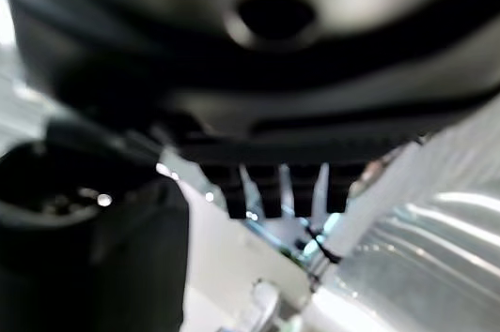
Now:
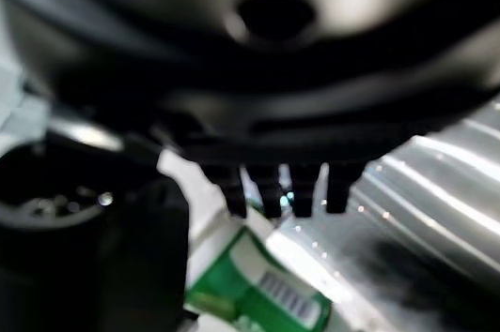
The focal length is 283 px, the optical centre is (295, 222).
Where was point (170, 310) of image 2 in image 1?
on the gripper
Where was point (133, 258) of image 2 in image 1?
on the gripper
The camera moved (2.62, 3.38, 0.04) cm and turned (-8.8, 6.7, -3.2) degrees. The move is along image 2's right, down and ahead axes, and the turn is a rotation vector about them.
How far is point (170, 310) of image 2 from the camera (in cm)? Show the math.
Same point in image 1: it moves with the camera, so can't triangulate
Estimated depth ≈ 8.5 cm
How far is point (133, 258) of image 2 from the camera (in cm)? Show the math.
Same point in image 1: it moves with the camera, so can't triangulate
Estimated depth ≈ 6.5 cm
